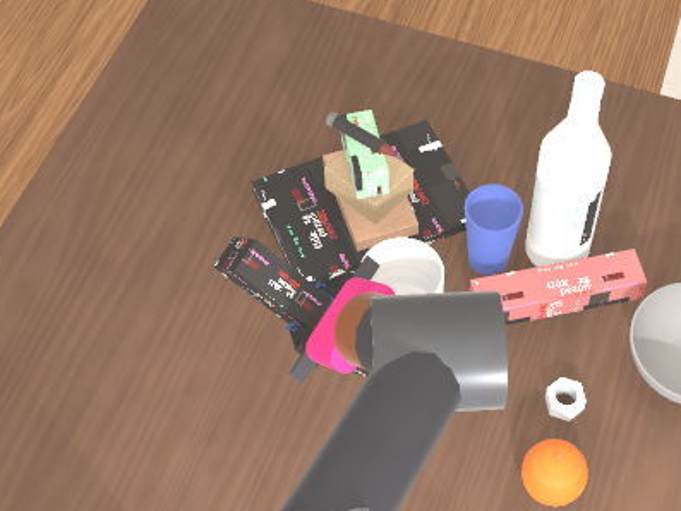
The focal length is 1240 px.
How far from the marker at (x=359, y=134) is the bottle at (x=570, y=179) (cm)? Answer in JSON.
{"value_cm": 25}
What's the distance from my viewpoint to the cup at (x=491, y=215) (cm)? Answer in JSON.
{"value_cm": 141}
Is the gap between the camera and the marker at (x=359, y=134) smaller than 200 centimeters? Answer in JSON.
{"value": true}
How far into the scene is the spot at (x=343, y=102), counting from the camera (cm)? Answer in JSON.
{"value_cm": 158}
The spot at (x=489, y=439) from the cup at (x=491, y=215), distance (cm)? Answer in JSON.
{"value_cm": 26}
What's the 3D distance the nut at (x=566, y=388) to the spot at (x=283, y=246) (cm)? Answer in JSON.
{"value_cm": 36}
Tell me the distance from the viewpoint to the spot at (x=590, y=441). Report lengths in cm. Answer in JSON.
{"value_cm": 132}
